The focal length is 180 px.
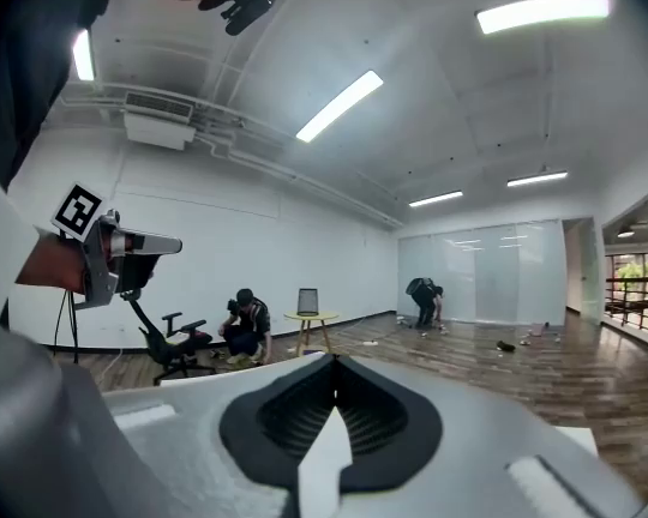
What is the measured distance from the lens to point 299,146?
273.4 cm

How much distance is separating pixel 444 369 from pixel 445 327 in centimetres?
184.3

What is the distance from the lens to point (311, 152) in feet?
10.151

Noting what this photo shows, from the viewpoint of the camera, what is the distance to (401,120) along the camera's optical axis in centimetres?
234.3

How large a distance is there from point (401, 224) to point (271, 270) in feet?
11.537

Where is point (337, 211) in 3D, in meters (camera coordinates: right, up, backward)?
(0.290, 1.016, -3.837)

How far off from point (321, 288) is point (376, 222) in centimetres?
242.4

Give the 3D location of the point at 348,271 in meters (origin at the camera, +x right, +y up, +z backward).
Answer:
(0.530, -0.270, -3.879)

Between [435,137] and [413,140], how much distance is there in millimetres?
386

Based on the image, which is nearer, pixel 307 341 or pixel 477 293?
pixel 307 341

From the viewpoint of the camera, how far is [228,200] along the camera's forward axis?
253.1 cm

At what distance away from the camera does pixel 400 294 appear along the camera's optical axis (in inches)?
185.83

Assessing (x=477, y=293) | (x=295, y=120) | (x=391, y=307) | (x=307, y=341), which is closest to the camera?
(x=307, y=341)

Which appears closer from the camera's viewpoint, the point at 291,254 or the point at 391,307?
the point at 291,254

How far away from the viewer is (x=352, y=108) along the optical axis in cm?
223.8

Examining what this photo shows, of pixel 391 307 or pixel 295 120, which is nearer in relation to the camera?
pixel 295 120

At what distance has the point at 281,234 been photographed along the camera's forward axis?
301.7 centimetres

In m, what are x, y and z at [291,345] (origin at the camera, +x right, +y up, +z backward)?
(-0.492, -1.258, -2.469)

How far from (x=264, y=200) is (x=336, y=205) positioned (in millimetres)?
1569

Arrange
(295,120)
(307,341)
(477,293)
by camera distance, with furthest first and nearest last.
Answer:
(477,293), (295,120), (307,341)

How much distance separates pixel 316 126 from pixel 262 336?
241.9cm

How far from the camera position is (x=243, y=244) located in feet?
8.609

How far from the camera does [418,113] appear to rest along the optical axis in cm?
213.6
